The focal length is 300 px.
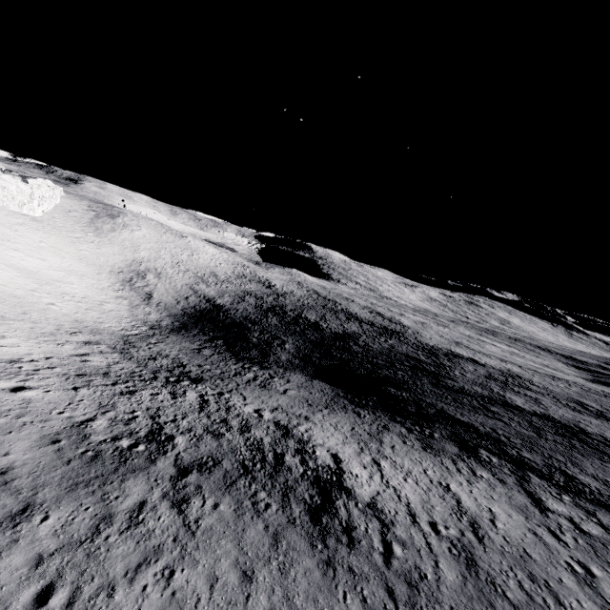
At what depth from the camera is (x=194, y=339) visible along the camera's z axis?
50031mm

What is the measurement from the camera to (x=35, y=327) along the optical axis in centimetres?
3306

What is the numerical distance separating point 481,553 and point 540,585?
6.70 feet

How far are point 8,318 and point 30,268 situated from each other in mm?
21333

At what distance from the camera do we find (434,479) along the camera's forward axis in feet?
61.9

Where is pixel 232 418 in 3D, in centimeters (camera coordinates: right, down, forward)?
(-532, 831, 2225)

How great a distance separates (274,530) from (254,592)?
8.96ft

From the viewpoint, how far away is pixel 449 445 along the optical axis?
2489 cm

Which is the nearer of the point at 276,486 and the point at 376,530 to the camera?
the point at 376,530

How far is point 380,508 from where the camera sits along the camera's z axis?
1478cm

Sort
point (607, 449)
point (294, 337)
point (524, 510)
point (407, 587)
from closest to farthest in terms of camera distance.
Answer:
point (407, 587) < point (524, 510) < point (607, 449) < point (294, 337)

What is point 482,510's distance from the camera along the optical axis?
1647 cm

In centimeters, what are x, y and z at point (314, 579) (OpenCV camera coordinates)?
(30, 900, 1002)

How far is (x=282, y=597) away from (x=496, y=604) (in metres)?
7.67

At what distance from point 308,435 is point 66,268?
195ft

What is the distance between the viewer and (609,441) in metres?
32.2

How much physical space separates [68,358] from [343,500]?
2643 cm

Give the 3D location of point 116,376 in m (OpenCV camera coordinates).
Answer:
(-16.10, 6.07, 26.09)

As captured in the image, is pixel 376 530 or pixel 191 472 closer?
pixel 376 530

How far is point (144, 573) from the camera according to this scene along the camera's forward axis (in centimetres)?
884

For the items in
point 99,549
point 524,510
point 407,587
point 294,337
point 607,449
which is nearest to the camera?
point 99,549

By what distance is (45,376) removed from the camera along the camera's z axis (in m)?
21.5

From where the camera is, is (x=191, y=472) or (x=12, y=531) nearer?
(x=12, y=531)
